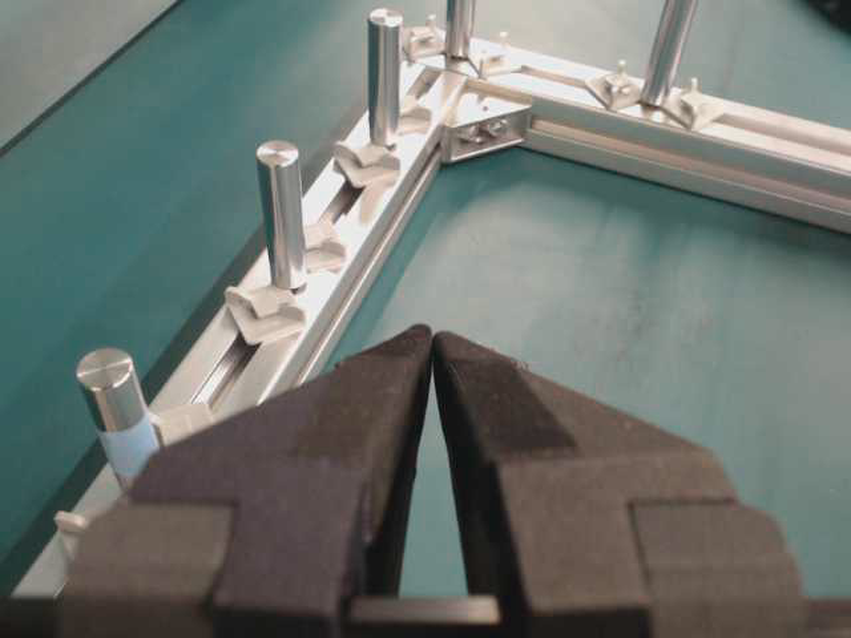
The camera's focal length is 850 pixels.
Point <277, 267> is 0.039 metres above the work surface.
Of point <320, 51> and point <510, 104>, point <320, 51> is lower.
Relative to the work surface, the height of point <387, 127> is 0.038 metres.
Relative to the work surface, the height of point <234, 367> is 0.022 metres.
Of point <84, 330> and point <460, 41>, point <460, 41> is higher.
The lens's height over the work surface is 0.226 metres.
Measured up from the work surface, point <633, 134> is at 0.019 metres.
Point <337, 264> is 0.028 metres above the work surface.
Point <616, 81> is 0.036 metres above the work surface.
